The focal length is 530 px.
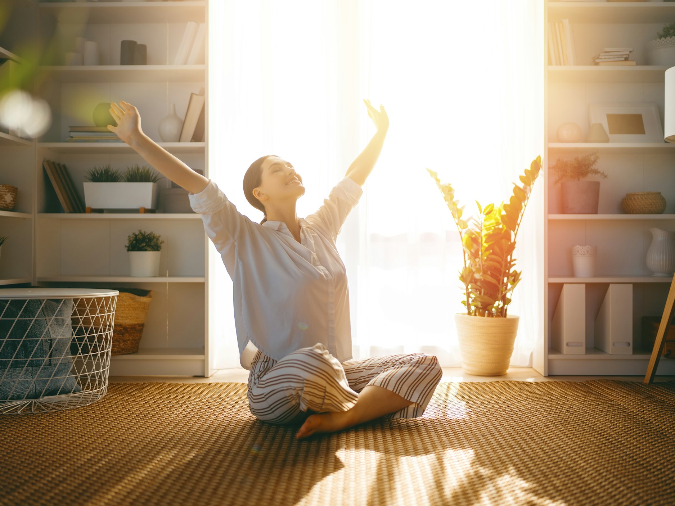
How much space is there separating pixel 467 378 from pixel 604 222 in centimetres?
122

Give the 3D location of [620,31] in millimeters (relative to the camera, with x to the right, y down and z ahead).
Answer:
(1564, -1228, 2919)

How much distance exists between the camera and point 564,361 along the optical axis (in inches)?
103

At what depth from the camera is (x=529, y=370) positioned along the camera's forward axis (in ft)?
9.15

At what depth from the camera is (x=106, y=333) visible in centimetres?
231

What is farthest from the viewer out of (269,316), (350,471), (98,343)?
(98,343)

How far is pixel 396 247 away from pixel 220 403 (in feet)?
4.11

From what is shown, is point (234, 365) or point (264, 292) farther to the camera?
point (234, 365)

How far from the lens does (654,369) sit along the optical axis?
2.39 meters

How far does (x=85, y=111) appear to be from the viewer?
2921 mm

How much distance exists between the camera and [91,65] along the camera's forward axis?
275 centimetres

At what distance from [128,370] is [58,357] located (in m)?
0.65

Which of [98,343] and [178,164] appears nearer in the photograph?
[178,164]

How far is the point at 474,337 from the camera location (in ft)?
8.53

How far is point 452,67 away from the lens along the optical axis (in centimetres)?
287

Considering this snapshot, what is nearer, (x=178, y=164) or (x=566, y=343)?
(x=178, y=164)

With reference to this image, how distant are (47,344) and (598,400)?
2.23 meters

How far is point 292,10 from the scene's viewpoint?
9.39 feet

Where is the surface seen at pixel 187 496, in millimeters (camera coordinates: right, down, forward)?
(-347, 565, 1230)

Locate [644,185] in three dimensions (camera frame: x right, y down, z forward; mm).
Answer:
(1706, -376, 2926)

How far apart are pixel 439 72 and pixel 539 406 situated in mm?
1794

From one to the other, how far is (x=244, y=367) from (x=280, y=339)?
0.24 meters

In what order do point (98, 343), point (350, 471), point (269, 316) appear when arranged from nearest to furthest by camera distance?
point (350, 471), point (269, 316), point (98, 343)
